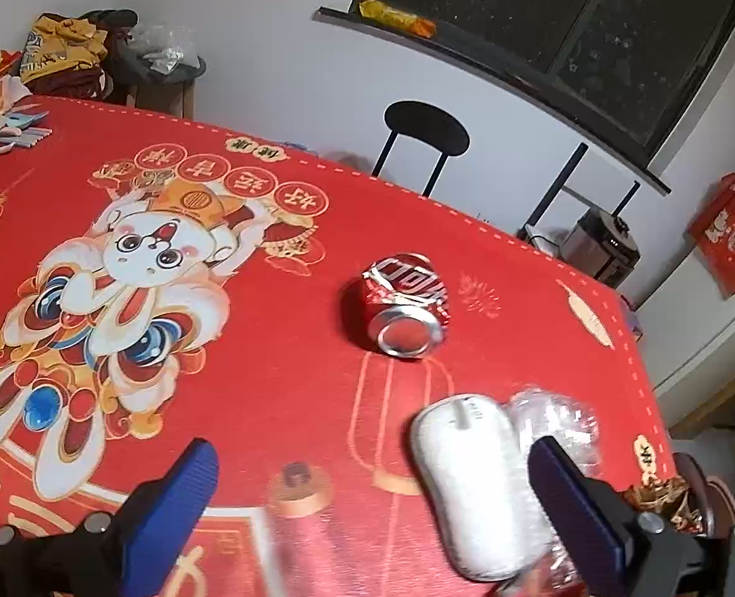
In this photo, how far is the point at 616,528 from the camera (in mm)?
62

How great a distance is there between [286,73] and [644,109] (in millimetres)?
1478

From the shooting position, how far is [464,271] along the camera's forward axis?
1.660ft

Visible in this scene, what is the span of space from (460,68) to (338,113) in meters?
0.442

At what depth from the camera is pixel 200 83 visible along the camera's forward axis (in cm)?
110.6

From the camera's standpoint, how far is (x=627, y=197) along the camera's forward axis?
137.9cm

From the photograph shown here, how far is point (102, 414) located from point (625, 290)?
2192 mm

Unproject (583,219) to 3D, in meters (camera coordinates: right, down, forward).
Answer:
(0.780, -0.305, 1.238)

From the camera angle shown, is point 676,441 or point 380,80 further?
point 676,441

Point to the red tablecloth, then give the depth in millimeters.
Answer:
[262, 334], 328 millimeters

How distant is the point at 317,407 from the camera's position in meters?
0.298

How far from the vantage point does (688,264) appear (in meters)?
1.361

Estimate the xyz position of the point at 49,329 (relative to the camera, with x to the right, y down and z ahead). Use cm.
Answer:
(-27.4, 1.8, 24.9)

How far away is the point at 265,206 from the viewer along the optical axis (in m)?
0.459

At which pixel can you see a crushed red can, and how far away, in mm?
(404, 306), 329 mm

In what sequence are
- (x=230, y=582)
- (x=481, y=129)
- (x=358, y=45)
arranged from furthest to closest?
(x=481, y=129) → (x=358, y=45) → (x=230, y=582)

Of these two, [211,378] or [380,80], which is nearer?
[211,378]

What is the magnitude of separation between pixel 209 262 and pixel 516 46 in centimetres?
136.1

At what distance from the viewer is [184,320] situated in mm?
309
